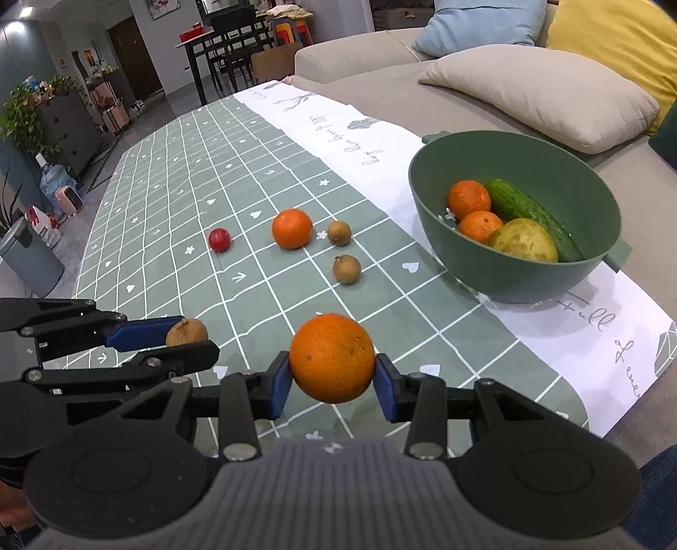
### If a photographer sorted just the long dark green cucumber and the orange at (332,358) into near and far layers, would the orange at (332,358) go in the background or the foreground?
Options: the foreground | the background
the foreground

### Does nudging the small brown round fruit at (189,331) toward the left edge of the picture mean closing in on the orange at (332,358) sideways?
Options: no | yes
no

### Does the long dark green cucumber fail to be nearer the lens than the orange at (332,358)?
Options: yes | no
yes

### Reading the image from its top edge downward, does the long dark green cucumber come before the orange at (332,358)?
Options: yes | no
yes

### If this image were projected onto a thin screen and watched from behind the screen, would the long dark green cucumber appear to the left or right of the orange at (332,358)?
Options: right | left
left

### From the camera's view, is it untrue that the long dark green cucumber is not to the right of the small brown round fruit at (189,331)?
Options: yes | no
yes

